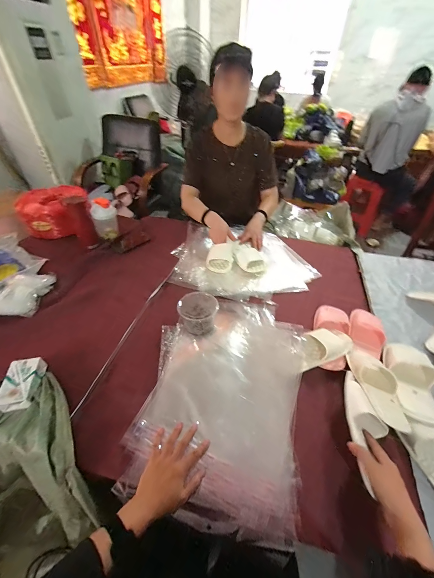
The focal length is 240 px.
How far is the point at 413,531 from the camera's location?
1.125 feet

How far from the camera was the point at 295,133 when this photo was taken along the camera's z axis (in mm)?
2368

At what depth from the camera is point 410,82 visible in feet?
5.349

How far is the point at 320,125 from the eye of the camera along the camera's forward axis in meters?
2.176

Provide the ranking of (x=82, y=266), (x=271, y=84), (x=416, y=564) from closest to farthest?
(x=416, y=564)
(x=82, y=266)
(x=271, y=84)

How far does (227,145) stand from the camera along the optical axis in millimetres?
1046

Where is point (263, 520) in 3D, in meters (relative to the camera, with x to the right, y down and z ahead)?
(0.081, 0.404, 0.425)

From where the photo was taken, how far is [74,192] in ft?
3.499

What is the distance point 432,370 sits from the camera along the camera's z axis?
590mm

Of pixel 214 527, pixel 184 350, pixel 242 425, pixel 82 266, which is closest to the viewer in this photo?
pixel 214 527

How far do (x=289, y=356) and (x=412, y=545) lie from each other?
35.7cm

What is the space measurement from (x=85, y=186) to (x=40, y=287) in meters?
1.245

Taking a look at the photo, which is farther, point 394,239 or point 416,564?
point 394,239

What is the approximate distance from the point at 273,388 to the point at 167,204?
2082 millimetres

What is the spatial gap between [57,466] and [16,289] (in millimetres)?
538

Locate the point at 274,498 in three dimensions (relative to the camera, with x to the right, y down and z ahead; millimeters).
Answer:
(105, 381, 443)

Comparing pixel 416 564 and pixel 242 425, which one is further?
pixel 242 425

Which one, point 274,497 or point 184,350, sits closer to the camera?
point 274,497

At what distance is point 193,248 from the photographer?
98.9 cm

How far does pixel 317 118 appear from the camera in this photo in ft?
7.110

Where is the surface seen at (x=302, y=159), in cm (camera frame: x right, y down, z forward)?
(64.5, -97.8, 184.0)

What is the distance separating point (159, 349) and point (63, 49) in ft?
6.340

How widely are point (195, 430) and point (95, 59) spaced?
8.992ft
